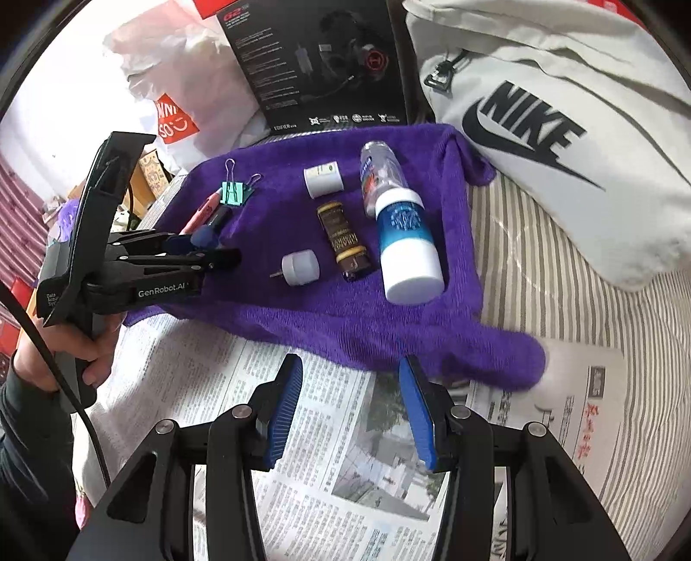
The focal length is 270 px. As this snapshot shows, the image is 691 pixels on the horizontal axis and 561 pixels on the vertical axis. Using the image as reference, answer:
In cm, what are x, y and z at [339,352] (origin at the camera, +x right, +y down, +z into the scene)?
(-0.7, 3.5, 15.5)

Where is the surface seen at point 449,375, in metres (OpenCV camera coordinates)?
(0.057, 0.047, 0.141)

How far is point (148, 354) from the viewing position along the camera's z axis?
0.21 m

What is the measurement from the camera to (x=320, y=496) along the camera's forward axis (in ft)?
0.41

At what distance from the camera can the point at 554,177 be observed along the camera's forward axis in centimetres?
14.1

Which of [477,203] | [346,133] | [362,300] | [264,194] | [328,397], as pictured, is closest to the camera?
[328,397]

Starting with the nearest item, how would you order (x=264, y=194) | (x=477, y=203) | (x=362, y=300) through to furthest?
(x=362, y=300) < (x=477, y=203) < (x=264, y=194)

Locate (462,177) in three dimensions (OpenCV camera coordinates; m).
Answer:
(0.085, -0.089, 0.177)

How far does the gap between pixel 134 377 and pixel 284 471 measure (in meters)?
0.20

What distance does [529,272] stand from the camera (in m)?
0.17

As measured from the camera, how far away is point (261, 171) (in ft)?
0.95

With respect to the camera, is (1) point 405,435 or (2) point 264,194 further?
(2) point 264,194

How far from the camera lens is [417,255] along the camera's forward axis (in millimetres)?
145

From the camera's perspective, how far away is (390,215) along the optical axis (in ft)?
0.54

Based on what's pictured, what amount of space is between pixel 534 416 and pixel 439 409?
9.4 cm

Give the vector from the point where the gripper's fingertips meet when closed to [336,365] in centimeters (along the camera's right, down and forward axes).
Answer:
(-1.1, 1.0, 3.7)

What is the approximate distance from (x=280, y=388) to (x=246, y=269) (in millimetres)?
155

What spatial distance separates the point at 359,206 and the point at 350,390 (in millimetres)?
151

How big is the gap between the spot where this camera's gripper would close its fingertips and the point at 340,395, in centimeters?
3.9

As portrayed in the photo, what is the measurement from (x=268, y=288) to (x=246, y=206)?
0.402 feet

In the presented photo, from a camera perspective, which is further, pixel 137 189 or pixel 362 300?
pixel 137 189

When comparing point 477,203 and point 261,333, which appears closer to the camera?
point 261,333

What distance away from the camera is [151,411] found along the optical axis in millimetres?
178

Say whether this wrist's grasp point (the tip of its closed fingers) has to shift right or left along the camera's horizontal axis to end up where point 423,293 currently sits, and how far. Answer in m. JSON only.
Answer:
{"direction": "right", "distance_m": 0.041}

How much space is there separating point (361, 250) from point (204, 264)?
120 mm

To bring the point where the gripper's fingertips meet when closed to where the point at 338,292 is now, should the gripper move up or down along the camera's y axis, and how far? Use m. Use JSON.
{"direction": "up", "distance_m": 0.038}

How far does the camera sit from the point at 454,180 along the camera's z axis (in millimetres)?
177
